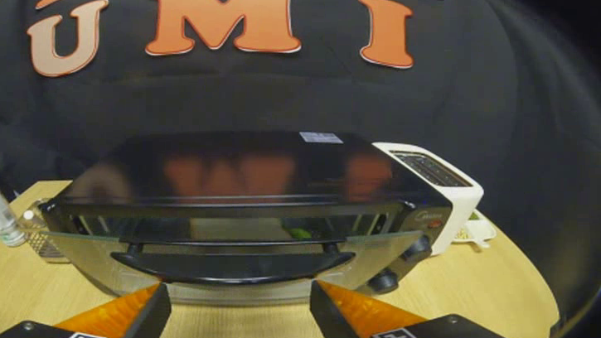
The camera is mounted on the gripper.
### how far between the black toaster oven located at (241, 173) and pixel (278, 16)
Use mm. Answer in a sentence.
I get 565 mm.

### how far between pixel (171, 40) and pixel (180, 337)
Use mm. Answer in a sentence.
I get 718 mm.

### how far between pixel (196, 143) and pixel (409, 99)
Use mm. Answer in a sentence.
I get 668 mm.

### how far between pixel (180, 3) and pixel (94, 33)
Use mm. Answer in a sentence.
I get 263 mm.

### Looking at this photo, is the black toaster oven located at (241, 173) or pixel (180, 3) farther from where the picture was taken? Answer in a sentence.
Pixel (180, 3) lies farther out.

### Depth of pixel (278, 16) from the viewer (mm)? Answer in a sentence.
I'd say 590 mm.

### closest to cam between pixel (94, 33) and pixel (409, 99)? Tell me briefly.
Pixel (94, 33).

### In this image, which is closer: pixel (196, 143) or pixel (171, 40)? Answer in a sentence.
Pixel (196, 143) is closer.

